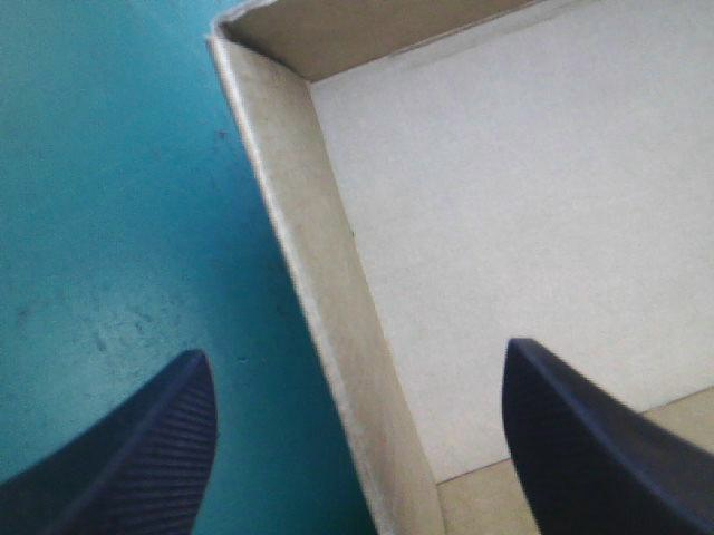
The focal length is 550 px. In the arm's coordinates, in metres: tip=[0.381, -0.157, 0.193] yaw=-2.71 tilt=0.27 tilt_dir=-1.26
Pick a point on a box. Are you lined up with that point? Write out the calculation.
Box: at (484, 172)
Spot straight below the gripper: (356, 360)
Gap right in the image ≈ 0.060 m
Gap up in the image ≈ 0.048 m
Image right, in the arm's axes = (cos(yaw), sin(yaw)) = (cos(-2.71), sin(-2.71)) = (-0.908, -0.418)
Image up, in the arm's axes = (-sin(yaw), cos(yaw)) = (0.418, -0.908)
Move = gap right * image right + gap up * image up = 0.060 * (-0.908, -0.418) + 0.048 * (0.418, -0.908) = (-0.034, -0.069) m
Target = tip + move = (0.381, -0.157) + (-0.034, -0.069) = (0.347, -0.226) m
Distance to move = sqrt((-0.034)^2 + (-0.069)^2) = 0.077 m
Lined up (within 0.02 m)? 0.077 >= 0.02, so no
